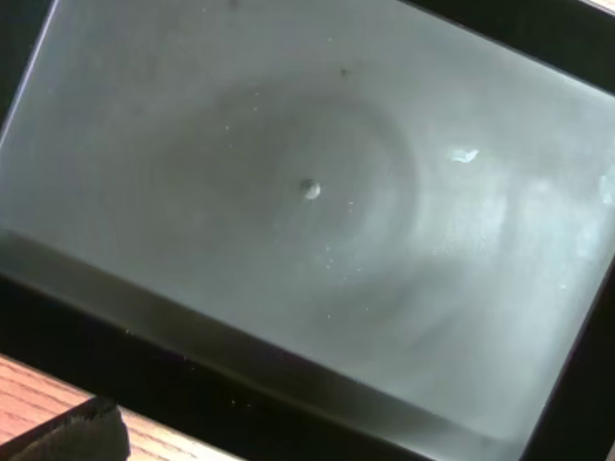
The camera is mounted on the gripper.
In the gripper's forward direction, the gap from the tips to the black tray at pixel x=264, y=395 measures 10.2 cm.
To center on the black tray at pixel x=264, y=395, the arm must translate left.
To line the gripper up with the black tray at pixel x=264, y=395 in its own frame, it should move 4.8 cm left and 8.6 cm down.
